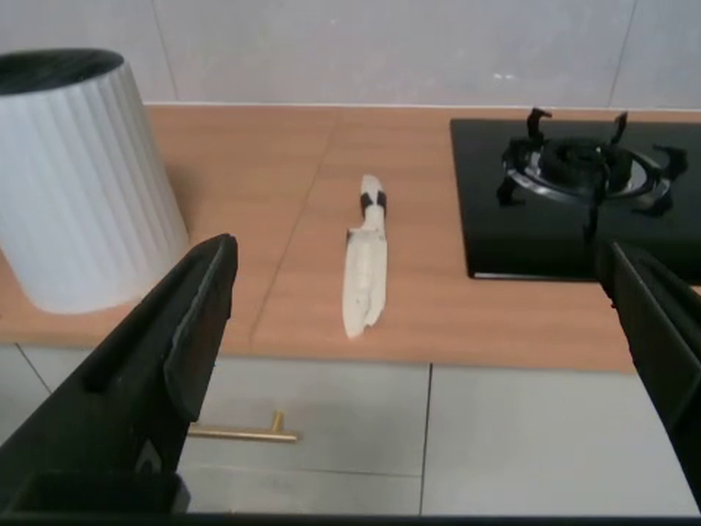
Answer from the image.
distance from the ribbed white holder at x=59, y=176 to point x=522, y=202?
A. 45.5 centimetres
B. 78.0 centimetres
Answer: A. 45.5 centimetres
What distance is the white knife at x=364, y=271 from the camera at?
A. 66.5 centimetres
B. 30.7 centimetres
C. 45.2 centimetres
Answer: C. 45.2 centimetres
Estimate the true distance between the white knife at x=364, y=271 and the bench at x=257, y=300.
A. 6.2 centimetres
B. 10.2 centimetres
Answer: B. 10.2 centimetres
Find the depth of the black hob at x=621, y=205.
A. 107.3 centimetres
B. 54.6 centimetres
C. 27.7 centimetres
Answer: B. 54.6 centimetres
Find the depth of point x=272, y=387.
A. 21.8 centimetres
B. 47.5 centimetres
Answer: B. 47.5 centimetres
